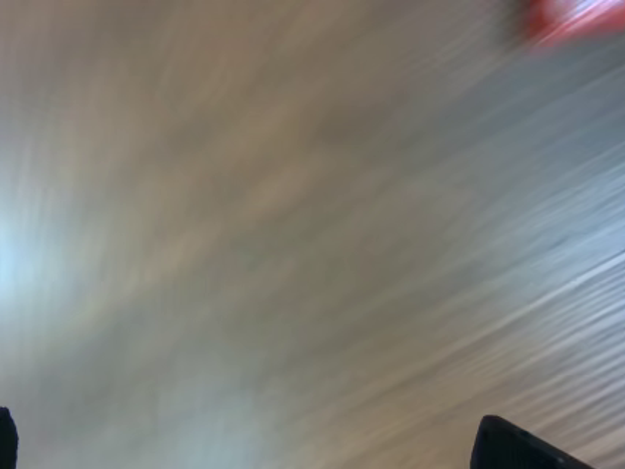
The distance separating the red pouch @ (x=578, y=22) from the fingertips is 23.8 centimeters.
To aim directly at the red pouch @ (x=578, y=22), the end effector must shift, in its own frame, up.
